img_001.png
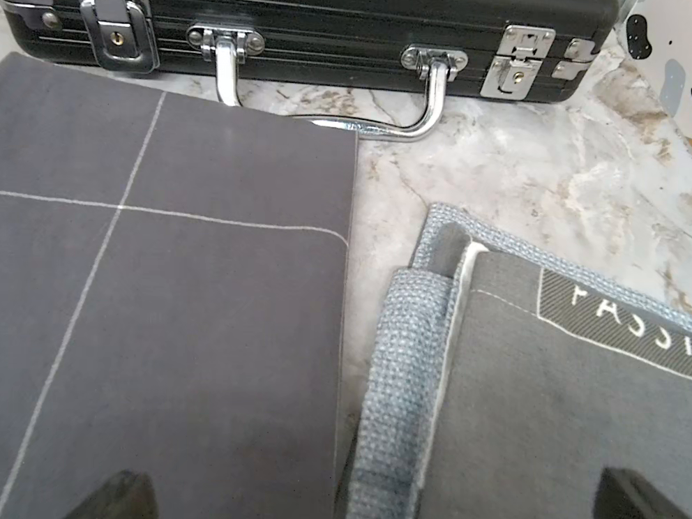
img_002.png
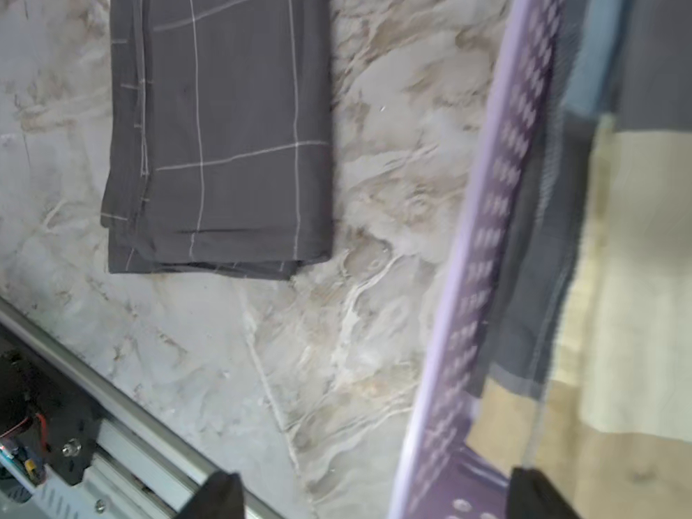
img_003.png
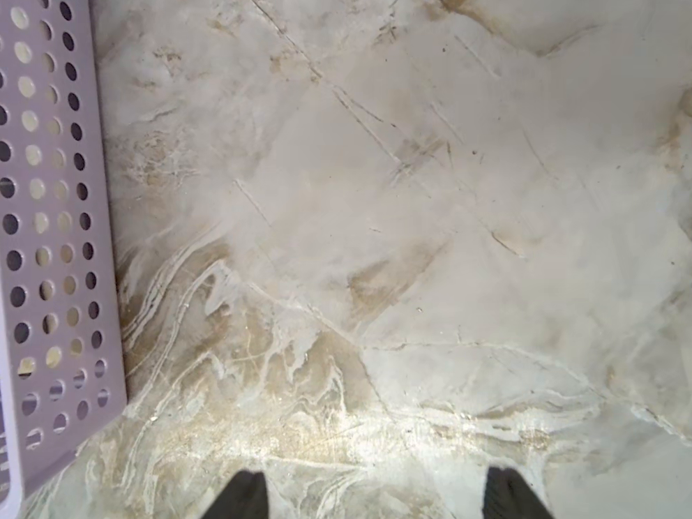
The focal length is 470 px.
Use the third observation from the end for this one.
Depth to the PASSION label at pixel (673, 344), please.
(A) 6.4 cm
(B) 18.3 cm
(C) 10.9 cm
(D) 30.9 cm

(B)

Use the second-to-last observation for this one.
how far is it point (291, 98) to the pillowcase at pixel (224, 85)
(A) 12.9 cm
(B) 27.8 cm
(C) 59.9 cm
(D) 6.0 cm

(D)

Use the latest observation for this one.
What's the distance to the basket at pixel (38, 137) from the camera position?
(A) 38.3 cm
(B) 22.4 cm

(B)

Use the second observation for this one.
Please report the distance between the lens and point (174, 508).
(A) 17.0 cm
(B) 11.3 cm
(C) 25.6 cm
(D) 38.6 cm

(D)

